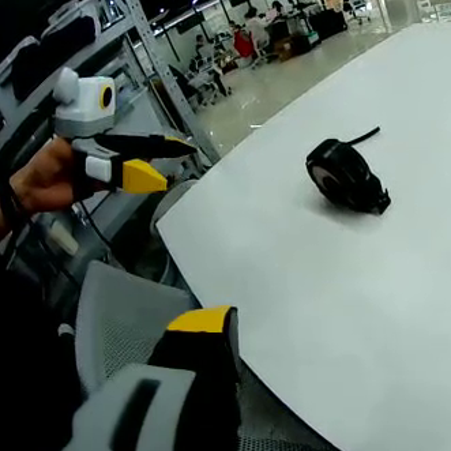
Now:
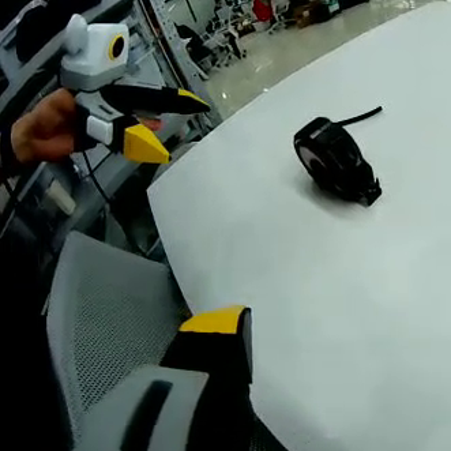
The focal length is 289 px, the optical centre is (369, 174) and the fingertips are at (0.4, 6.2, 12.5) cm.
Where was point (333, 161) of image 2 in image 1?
[345, 176]
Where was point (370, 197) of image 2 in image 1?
[381, 206]
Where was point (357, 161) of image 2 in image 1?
[367, 175]
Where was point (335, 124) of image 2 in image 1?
[344, 144]
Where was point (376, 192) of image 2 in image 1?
[386, 202]
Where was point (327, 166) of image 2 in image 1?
[340, 181]
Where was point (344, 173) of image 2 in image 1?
[355, 186]
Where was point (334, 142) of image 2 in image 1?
[345, 159]
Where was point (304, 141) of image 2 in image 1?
[317, 160]
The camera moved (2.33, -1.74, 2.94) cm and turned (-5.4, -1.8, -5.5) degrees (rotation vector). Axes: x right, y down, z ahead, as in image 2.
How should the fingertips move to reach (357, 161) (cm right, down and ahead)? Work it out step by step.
Same point in image 1: (367, 175)
Lens distortion: small
Corrected for the turn = (367, 175) rotated by (5.4, 1.8, 5.5) degrees = (377, 148)
Parallax in x = 377 - 357 = 20 px
Pixels from centre = 377 - 369 = 8 px
Depth = (focal length * move right - pixels from centre * move ahead) / parallax = (289 * 2.33 - 8 * 2.94) / 20 = (673.37 - 23.52) / 20 = 649.85 / 20 = 32.5 cm
Right of the camera = (x - centre x) * depth / focal length = (357 - 369) * 32.5 / 289 = -1.3 cm
Down from the camera = (y - centre y) * depth / focal length = (161 - 174) * 32.5 / 289 = -1.5 cm
From the fingertips = (right, down, depth) - fingertips = (-1.3, -1.5, 32.5) - (0.4, 6.2, 12.5) = (-1.7, -7.7, 20.0) cm
Would the fingertips close on that exact spot? no
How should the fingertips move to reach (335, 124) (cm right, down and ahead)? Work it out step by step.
Same point in image 1: (344, 144)
Lens distortion: small
Corrected for the turn = (344, 144) rotated by (5.4, 1.8, 5.5) degrees = (357, 114)
Parallax in x = 357 - 335 = 22 px
Pixels from centre = 357 - 369 = -12 px
Depth = (focal length * move right - pixels from centre * move ahead) / parallax = (289 * 2.33 - (-12) * 2.94) / 22 = (673.37 - (-35.28)) / 22 = 708.65 / 22 = 32.2 cm
Right of the camera = (x - centre x) * depth / focal length = (335 - 369) * 32.2 / 289 = -3.8 cm
Down from the camera = (y - centre y) * depth / focal length = (124 - 174) * 32.2 / 289 = -5.6 cm
From the fingertips = (right, down, depth) - fingertips = (-3.8, -5.6, 32.2) - (0.4, 6.2, 12.5) = (-4.2, -11.8, 19.7) cm
Would the fingertips close on that exact spot? no
